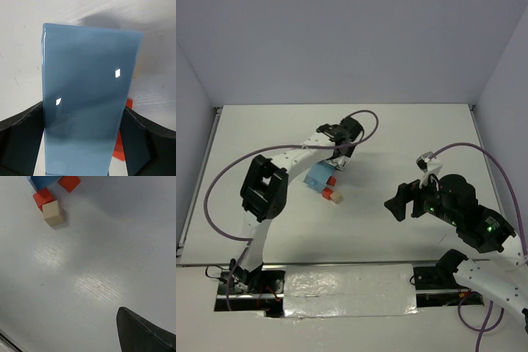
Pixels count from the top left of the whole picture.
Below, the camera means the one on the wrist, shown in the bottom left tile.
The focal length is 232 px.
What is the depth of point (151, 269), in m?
0.353
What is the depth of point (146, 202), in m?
0.377
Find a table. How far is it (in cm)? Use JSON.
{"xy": [133, 248], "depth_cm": 36.8}
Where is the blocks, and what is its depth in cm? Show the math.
Location: (53, 213)
Endpoints: (49, 203), (57, 225)
Span in pixels = √((57 − 49)² + (225 − 203)²) = 23 px
Real span ≈ 4.0 cm
Distance = focal length × real span ÷ span in pixels = 232 × 4.0 ÷ 23 = 40.3 cm
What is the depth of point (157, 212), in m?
0.368
